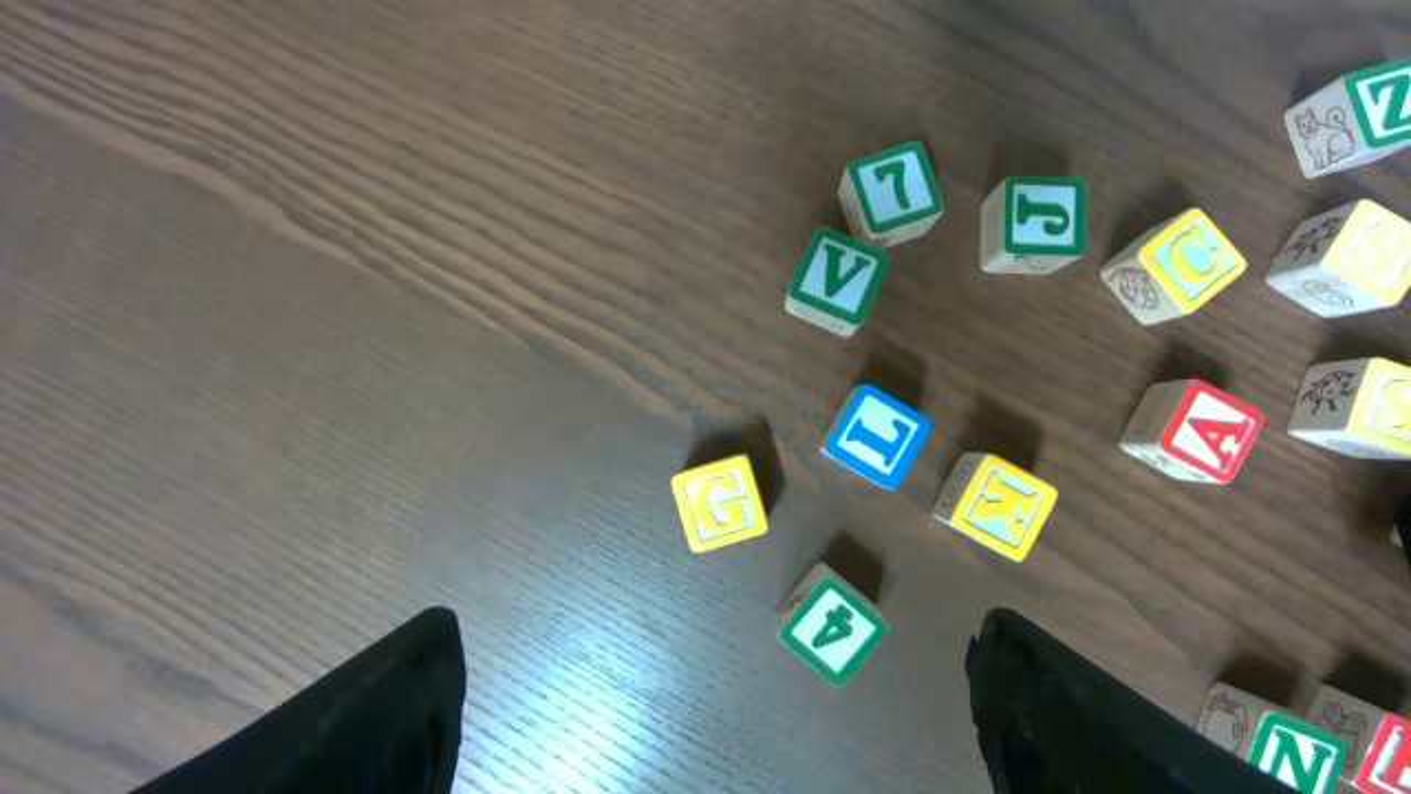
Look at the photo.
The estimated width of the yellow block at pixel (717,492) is 2.9 centimeters.
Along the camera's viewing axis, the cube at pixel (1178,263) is 26.1 centimeters out.
